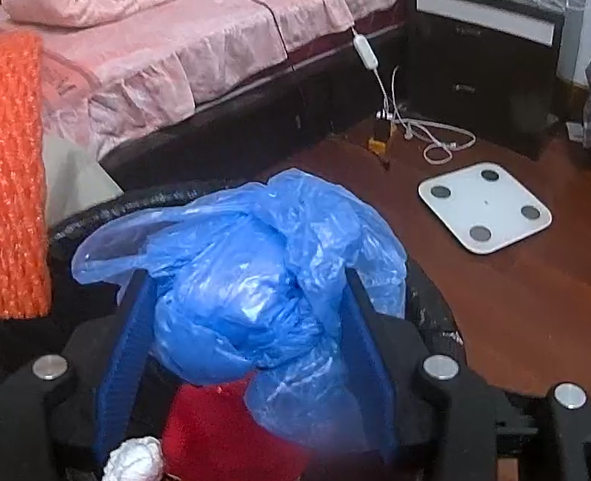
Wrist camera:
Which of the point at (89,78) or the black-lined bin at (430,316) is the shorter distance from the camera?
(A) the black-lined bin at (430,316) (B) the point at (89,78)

(A) the black-lined bin at (430,316)

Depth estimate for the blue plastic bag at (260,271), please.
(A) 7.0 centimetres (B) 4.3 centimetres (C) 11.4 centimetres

(C) 11.4 centimetres

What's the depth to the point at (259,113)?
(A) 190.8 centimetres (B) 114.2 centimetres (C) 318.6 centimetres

(B) 114.2 centimetres

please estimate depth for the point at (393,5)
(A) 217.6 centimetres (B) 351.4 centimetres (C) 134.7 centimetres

(C) 134.7 centimetres

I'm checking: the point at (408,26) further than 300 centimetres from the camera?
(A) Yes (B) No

(B) No

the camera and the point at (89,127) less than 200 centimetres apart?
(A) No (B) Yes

(B) Yes

